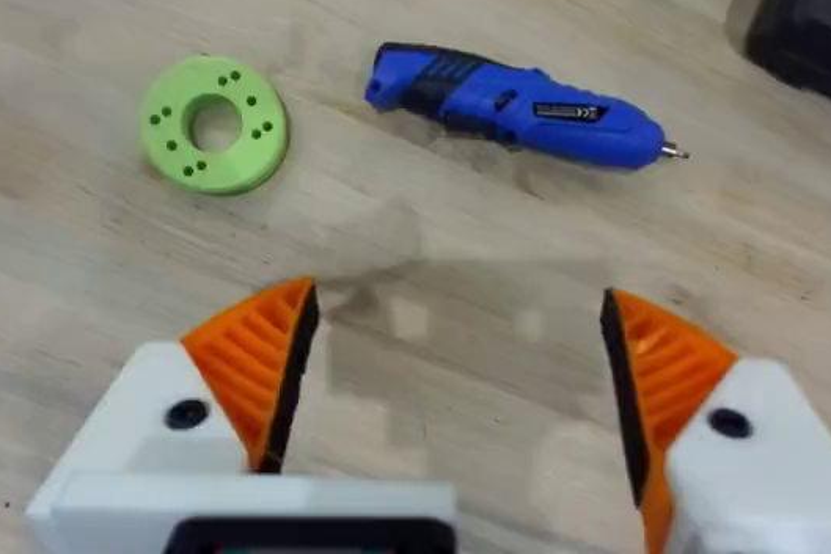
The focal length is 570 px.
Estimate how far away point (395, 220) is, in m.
0.400
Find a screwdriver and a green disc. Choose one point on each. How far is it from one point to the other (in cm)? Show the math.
Screwdriver: pixel (514, 109), depth ≈ 37.2 cm
Green disc: pixel (215, 123), depth ≈ 38.2 cm
Difference in the image plane ≈ 19.7 cm
Depth difference = 38.2 − 37.2 = 1.0 cm
Total distance = √(difference in the image plane² + depth difference²) = √(19.7² + 1.0²) = 19.7 cm
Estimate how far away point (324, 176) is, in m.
0.394
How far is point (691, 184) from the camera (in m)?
0.430
